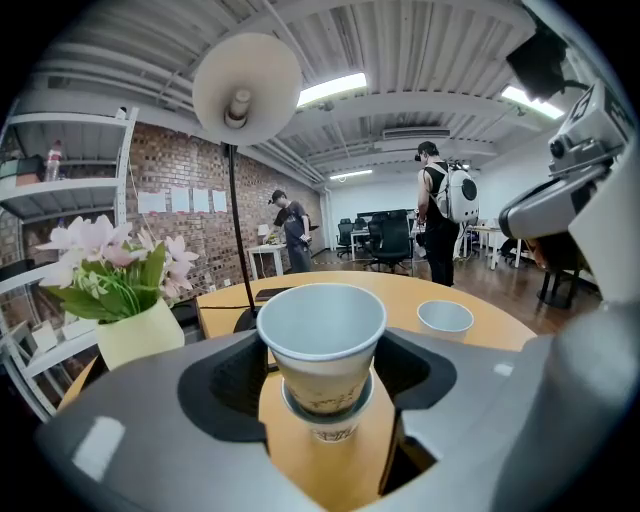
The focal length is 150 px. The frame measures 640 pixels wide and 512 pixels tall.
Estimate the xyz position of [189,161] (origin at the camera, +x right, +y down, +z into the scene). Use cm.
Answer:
(-151.9, -111.4, 127.6)

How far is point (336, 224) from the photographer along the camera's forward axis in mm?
5096

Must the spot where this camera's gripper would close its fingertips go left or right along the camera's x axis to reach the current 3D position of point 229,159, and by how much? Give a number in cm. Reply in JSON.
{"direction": "left", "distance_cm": 19.9}

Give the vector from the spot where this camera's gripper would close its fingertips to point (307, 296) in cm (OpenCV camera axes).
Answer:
(-1.7, -2.0, 1.0)

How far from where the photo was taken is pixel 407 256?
6.141 feet

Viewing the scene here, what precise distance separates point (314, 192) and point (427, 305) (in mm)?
5387

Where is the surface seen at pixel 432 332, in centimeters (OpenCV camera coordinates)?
(12.9, 8.7, 13.5)

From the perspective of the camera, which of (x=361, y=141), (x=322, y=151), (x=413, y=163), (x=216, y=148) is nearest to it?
(x=216, y=148)

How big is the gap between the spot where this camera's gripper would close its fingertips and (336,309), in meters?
0.017

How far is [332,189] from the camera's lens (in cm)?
480.9

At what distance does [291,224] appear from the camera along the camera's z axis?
213.0cm

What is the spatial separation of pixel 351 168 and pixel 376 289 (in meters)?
4.866

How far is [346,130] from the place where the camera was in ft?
8.204

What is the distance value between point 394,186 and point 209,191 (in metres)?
4.769

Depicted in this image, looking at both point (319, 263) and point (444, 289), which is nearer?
point (444, 289)

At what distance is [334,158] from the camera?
3280mm

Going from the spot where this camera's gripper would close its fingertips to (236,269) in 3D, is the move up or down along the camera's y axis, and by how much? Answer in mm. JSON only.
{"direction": "down", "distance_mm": 148}

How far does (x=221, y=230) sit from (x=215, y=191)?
531mm

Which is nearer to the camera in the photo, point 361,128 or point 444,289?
point 444,289

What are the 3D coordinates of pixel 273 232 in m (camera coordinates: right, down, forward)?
(-0.889, -0.460, 2.906)

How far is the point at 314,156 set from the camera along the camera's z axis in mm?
3219

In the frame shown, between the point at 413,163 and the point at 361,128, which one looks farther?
the point at 413,163

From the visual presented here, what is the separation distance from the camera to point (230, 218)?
192.8 cm

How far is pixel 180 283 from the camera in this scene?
0.186 m

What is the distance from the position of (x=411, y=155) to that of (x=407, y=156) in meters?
0.117

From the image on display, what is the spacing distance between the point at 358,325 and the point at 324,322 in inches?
1.14

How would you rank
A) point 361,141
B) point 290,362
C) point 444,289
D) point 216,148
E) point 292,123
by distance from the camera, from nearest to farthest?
point 290,362
point 444,289
point 216,148
point 292,123
point 361,141
